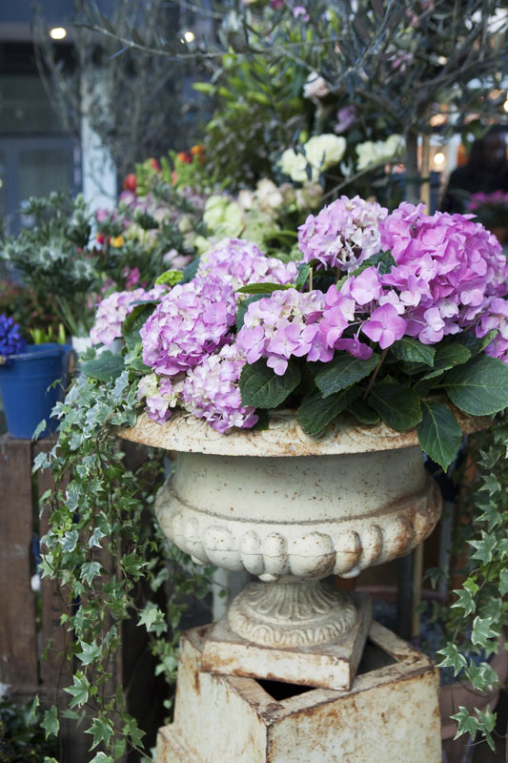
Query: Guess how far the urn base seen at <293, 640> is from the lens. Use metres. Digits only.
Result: 1.51
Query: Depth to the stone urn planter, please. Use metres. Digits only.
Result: 1.39
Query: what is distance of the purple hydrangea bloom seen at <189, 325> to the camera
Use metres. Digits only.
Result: 1.35
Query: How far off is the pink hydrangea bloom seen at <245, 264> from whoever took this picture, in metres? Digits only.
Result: 1.46
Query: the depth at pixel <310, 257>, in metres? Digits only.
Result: 1.44
